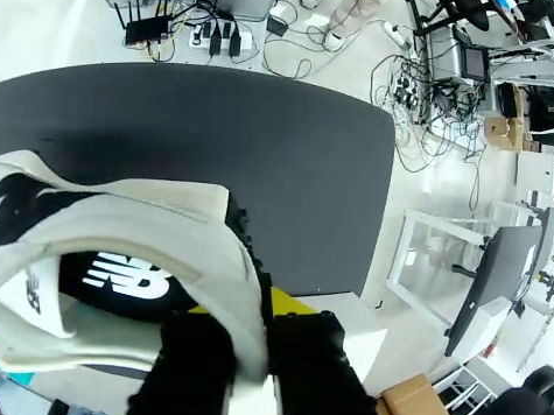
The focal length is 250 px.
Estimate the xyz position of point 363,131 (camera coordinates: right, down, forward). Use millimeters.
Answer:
(166, -142, 430)

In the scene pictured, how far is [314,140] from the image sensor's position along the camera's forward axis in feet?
1.344

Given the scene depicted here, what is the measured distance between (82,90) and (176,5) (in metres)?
0.829

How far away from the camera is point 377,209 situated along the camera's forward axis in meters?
0.475

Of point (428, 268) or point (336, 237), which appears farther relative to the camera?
point (428, 268)

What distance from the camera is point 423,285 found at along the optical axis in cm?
162.6

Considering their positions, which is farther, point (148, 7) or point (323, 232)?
point (148, 7)

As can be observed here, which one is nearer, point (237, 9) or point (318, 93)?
point (318, 93)

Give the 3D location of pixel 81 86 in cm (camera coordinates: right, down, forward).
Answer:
(-33.0, -20.9, 28.2)

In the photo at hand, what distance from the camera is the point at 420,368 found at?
7.431 ft

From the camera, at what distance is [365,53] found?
1154mm

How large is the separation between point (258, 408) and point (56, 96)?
0.709 meters

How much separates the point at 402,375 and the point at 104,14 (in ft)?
13.477

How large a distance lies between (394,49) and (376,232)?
1372 millimetres

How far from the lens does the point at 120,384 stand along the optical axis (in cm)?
125.3

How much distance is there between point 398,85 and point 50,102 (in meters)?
1.589

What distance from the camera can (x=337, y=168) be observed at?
1.418 ft

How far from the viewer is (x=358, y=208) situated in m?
0.462

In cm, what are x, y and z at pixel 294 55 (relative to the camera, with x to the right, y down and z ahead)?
(10.6, -75.9, 106.2)

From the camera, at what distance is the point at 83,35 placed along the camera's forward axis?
68.0 centimetres

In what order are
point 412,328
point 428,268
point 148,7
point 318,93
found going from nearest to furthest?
point 318,93 → point 148,7 → point 428,268 → point 412,328

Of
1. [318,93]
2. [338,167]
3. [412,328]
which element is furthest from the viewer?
[412,328]

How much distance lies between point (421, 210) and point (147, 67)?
1736 millimetres
